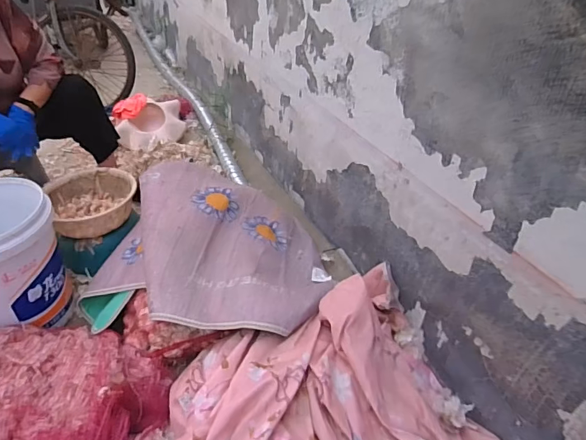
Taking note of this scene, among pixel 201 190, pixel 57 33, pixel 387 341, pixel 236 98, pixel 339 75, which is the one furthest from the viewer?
pixel 57 33

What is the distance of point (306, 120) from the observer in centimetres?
135.9

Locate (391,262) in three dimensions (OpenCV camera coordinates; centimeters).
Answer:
(24.1, 10.5, 108.4)

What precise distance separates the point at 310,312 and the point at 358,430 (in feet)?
0.931

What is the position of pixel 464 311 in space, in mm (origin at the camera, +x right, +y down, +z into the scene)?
(343, 184, 890)

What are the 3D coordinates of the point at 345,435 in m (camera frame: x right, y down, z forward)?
(0.092, 0.387, 0.778)

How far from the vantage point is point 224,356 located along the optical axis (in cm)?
88.0

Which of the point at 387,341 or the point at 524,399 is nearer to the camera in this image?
the point at 524,399

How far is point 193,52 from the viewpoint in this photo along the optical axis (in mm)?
2559

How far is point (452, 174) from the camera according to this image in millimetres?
831

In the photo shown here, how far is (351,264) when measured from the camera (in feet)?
4.128

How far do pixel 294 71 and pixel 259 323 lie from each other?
0.826 m

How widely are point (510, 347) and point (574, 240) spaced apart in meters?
0.256

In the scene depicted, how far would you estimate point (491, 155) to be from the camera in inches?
28.91

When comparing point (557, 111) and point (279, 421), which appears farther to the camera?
point (279, 421)

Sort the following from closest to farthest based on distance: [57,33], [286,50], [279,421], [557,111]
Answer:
[557,111], [279,421], [286,50], [57,33]

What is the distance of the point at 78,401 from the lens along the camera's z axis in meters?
0.887

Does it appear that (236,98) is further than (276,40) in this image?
Yes

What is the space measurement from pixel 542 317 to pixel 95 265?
1162 millimetres

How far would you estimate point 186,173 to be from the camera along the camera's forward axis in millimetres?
1281

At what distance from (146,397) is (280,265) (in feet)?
1.521

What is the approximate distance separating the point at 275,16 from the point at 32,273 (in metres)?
1.062

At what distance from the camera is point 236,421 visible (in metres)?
0.766
